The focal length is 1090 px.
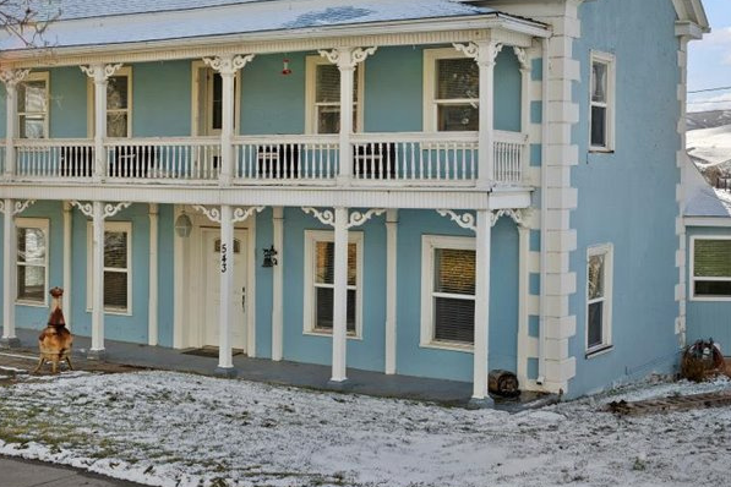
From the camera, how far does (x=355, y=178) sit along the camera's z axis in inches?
664

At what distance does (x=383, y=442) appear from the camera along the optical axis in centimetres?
1313

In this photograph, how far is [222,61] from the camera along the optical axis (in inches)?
695

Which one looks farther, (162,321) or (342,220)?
(162,321)

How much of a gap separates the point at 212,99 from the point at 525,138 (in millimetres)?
6322

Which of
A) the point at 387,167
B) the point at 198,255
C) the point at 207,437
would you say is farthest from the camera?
the point at 198,255

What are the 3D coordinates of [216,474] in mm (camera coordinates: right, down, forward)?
(-1535, 2354, 11236)

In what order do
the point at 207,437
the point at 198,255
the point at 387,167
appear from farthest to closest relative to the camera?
1. the point at 198,255
2. the point at 387,167
3. the point at 207,437

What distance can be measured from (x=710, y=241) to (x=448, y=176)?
8589 millimetres

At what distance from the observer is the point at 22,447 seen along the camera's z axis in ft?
39.5

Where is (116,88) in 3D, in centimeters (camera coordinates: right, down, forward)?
(-493, -307, 2118)

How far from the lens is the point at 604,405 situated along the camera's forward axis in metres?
17.3

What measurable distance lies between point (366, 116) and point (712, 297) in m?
9.15

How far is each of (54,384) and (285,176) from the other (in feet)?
16.5

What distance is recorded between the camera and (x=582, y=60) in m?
17.8

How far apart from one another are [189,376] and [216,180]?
334 cm

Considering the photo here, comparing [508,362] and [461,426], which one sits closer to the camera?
[461,426]

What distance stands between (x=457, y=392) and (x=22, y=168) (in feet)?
31.9

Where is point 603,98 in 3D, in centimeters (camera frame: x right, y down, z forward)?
(411, -253, 1905)

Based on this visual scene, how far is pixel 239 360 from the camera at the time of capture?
19.1 metres

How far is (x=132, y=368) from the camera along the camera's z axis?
18357 millimetres

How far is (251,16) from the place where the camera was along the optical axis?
19494 millimetres
